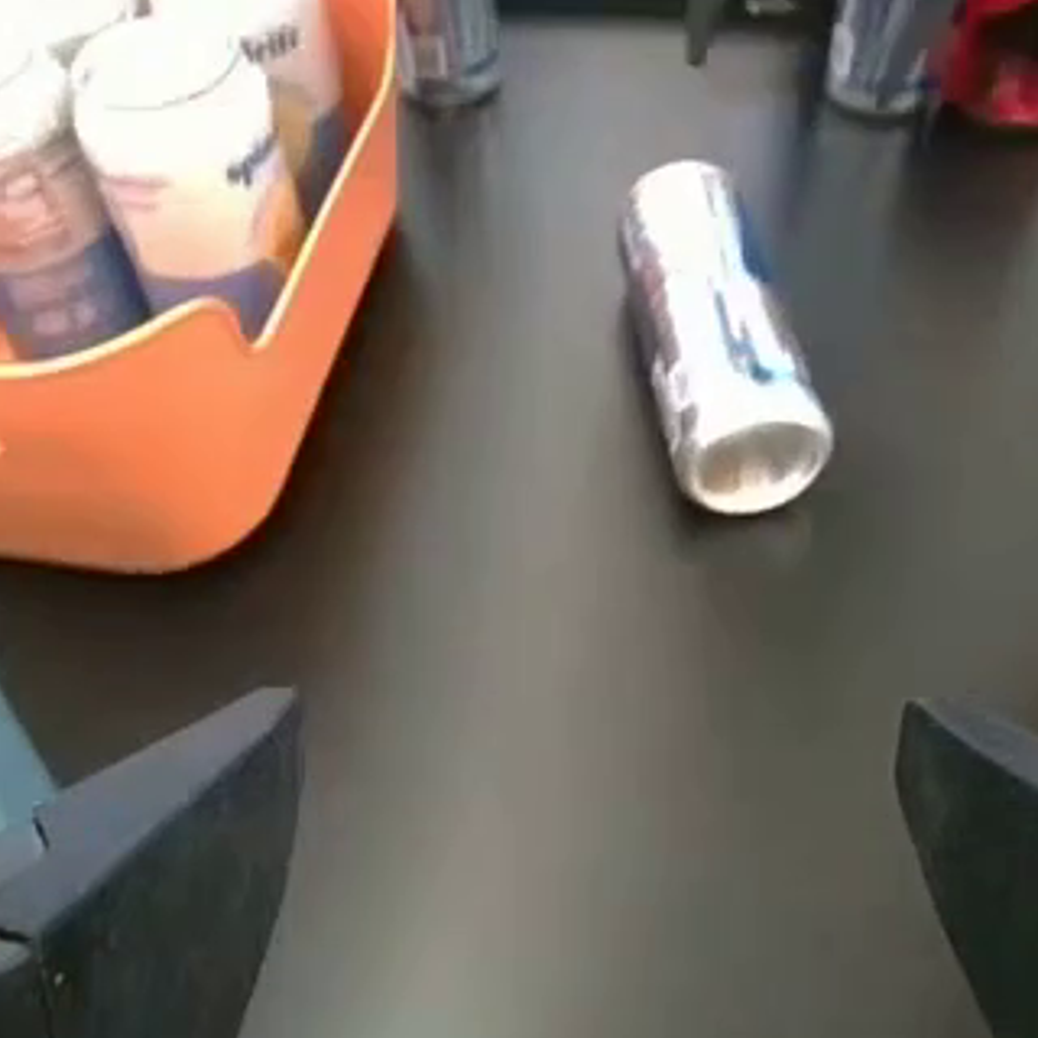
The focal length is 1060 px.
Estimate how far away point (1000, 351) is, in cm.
41.3
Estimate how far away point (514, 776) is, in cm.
32.4
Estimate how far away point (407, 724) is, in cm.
33.6
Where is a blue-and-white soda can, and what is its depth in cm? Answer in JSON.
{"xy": [170, 95], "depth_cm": 33.4}
